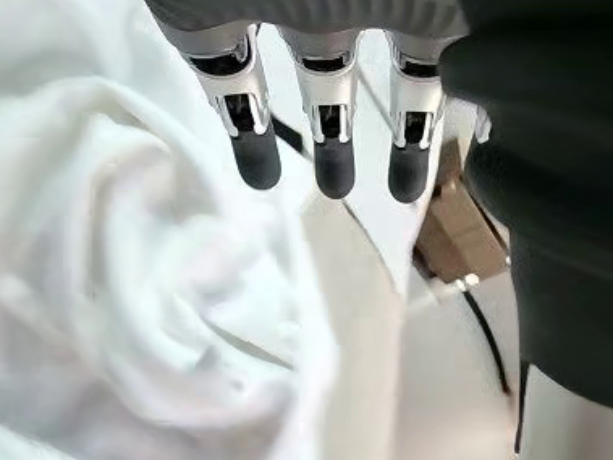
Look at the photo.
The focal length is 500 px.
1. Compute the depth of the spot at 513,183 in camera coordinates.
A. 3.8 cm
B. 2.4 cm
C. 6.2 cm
C
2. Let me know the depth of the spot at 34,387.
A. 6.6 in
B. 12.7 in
A
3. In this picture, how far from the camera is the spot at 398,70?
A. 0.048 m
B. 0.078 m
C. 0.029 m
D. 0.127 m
D
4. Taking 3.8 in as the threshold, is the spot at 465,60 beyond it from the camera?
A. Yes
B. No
B
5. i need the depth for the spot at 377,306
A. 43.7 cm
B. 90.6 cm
A
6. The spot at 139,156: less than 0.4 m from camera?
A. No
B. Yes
B
